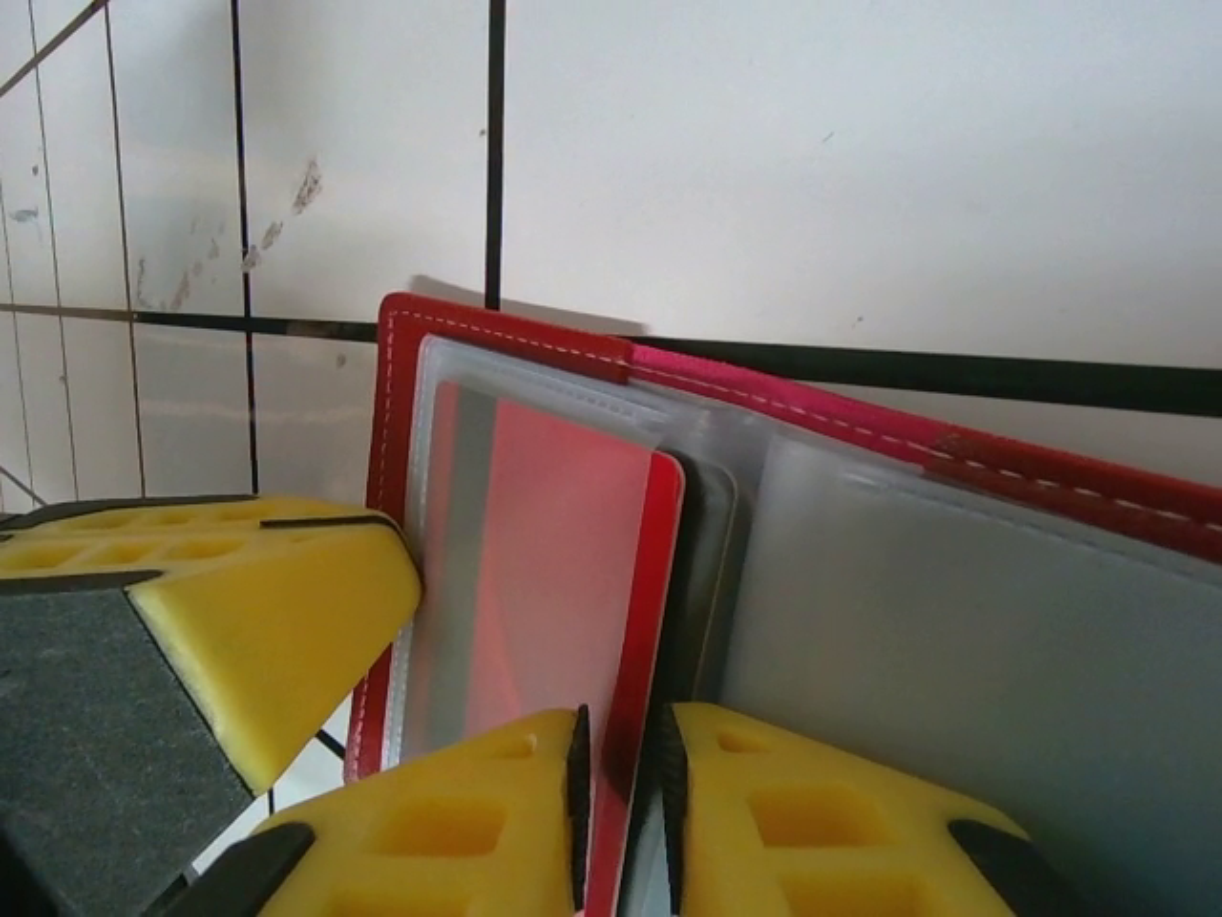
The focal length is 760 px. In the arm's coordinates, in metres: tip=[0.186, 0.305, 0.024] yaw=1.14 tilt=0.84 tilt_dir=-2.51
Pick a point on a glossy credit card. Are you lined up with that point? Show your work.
Glossy credit card: at (545, 574)
Spot straight below the gripper: (650, 734)
Gap right in the image ≈ -0.022 m
Gap up in the image ≈ 0.017 m
Image right, in the arm's axes = (cos(yaw), sin(yaw)) = (cos(1.14), sin(1.14)) = (0.418, 0.909)
Image up, in the arm's axes = (-sin(yaw), cos(yaw)) = (-0.909, 0.418)
Move = gap right × image right + gap up × image up = -0.022 × (0.418, 0.909) + 0.017 × (-0.909, 0.418) = (-0.025, -0.013) m
Target = tip + move = (0.186, 0.305) + (-0.025, -0.013) = (0.161, 0.292) m
Distance to move = √((-0.025)² + (-0.013)²) = 0.028 m
Lined up (within 0.02 m)? 0.028 ≥ 0.02, so no
